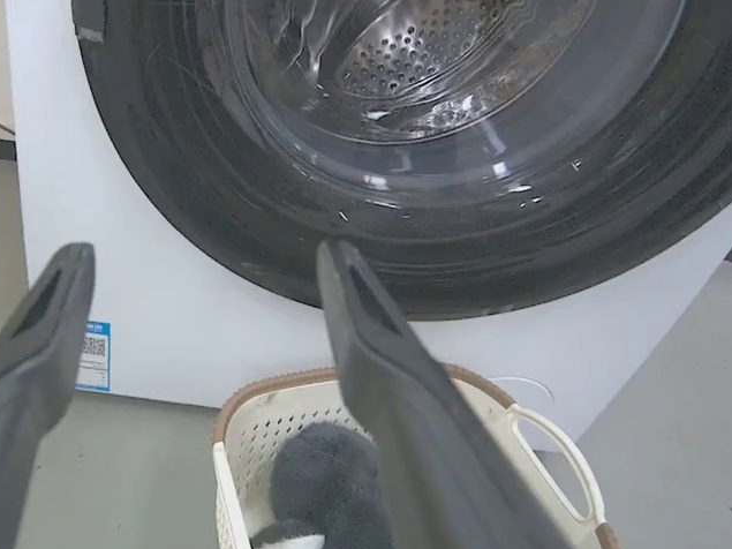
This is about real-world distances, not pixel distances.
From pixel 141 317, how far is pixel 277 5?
317mm

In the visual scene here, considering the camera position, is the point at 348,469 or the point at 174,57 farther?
the point at 348,469

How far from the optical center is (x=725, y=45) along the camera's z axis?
0.413m

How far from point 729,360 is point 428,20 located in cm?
83.5

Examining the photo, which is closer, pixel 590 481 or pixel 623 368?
pixel 590 481

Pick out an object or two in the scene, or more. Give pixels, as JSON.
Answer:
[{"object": "glass", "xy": [442, 43]}]

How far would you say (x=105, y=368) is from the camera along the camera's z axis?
1.872 ft

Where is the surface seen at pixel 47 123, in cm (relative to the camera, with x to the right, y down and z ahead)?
(-24.5, -11.7, 39.2)

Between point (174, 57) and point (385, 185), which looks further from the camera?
point (385, 185)

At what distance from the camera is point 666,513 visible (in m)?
0.751

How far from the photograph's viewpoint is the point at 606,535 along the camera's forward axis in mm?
503

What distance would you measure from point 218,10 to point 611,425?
2.378 feet

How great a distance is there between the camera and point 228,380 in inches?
23.53

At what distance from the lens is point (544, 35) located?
45.1 cm

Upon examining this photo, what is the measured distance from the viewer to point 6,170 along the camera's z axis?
91.6 cm

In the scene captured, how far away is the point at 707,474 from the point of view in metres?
0.820

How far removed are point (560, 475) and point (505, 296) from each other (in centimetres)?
33.2

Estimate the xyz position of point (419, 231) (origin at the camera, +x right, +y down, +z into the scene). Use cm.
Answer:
(4.0, -3.5, 48.0)
